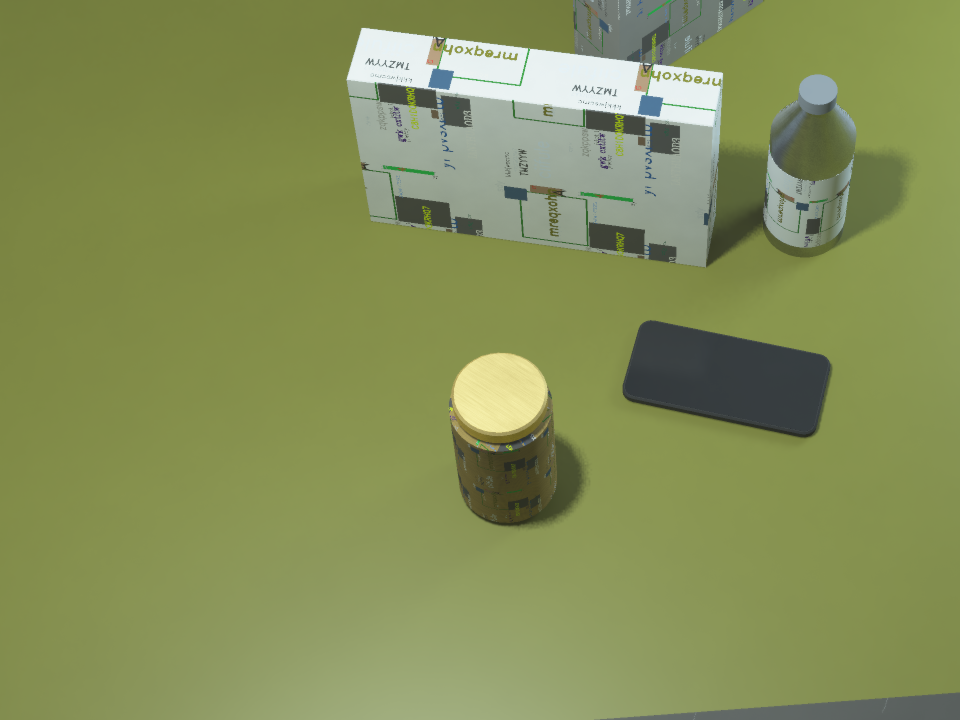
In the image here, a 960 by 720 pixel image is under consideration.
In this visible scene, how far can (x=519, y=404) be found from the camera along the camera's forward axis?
1.685m

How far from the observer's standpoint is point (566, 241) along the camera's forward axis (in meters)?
1.918

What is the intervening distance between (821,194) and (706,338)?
151mm

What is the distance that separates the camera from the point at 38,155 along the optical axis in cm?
201.2

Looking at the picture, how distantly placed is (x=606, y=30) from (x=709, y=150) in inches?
8.97

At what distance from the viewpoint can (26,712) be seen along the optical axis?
1734 mm

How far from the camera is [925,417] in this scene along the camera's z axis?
5.979 feet

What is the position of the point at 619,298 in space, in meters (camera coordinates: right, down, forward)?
(0.117, -0.052, 1.898)

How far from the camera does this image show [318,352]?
6.194ft

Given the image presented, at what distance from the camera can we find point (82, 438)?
1.858 m

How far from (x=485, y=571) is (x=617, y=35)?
487mm

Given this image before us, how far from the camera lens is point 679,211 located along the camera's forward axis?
184.7 cm

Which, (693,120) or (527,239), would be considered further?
(527,239)

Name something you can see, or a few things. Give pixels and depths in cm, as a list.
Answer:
- bottle (809, 171): 180.4 cm
- phone (727, 378): 184.2 cm

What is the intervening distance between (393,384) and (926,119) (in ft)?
1.735

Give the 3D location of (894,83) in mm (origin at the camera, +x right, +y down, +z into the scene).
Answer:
(367, -245, 1999)

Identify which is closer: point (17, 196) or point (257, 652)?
point (257, 652)

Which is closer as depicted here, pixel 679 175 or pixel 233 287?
pixel 679 175
